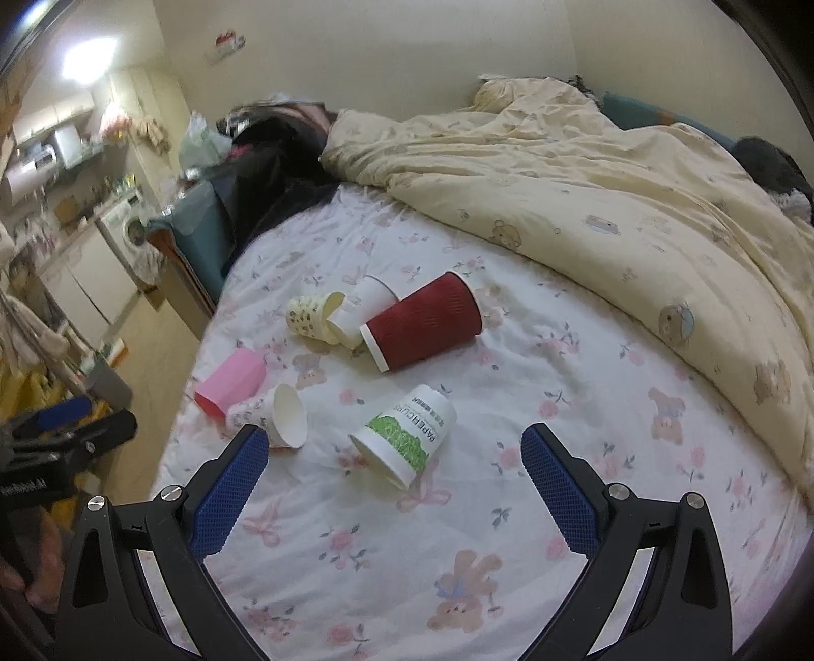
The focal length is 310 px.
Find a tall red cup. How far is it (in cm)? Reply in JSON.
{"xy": [439, 315], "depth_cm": 33.5}
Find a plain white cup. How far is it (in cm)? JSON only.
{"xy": [371, 297], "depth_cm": 38.1}
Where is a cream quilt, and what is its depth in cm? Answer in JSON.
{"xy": [651, 216], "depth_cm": 35.8}
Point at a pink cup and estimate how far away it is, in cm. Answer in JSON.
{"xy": [238, 377], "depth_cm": 35.1}
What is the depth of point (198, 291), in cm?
53.2
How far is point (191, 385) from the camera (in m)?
0.396
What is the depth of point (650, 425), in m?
0.228
